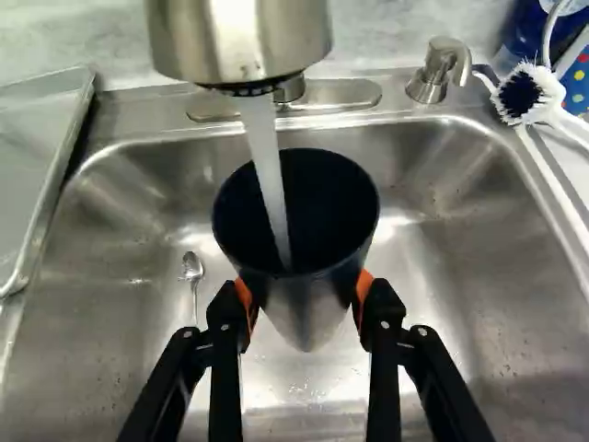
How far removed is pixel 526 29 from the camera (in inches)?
10.33

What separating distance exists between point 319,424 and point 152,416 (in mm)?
329

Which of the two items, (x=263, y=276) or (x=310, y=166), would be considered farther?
(x=310, y=166)

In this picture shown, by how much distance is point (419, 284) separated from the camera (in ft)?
1.294

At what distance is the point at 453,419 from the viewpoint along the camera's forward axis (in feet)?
0.267

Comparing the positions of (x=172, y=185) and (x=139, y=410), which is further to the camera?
(x=172, y=185)

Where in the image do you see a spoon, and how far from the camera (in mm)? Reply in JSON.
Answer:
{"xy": [192, 267], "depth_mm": 400}

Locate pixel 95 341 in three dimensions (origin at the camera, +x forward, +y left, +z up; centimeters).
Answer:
(25.4, 24.7, -13.1)

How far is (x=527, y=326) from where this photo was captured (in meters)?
0.249

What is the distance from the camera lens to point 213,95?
0.301m

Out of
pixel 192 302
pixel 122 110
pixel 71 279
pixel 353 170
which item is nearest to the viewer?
pixel 353 170

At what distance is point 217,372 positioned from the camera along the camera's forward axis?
10.0 centimetres

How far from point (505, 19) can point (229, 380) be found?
51.2 cm

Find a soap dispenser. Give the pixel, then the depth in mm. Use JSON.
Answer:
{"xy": [433, 75], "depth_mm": 271}

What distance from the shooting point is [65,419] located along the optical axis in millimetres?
206

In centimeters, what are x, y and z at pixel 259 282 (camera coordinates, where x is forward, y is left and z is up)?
(9.3, 1.9, -2.2)

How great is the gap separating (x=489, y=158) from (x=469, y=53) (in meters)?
0.130

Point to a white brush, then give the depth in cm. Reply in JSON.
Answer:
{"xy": [532, 94], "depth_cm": 23.6}

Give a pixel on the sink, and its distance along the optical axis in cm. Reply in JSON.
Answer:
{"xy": [470, 267], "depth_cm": 32.8}

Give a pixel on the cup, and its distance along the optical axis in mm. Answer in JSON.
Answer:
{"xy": [341, 205], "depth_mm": 150}

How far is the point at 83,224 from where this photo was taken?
250 millimetres

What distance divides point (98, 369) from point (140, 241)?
172 mm
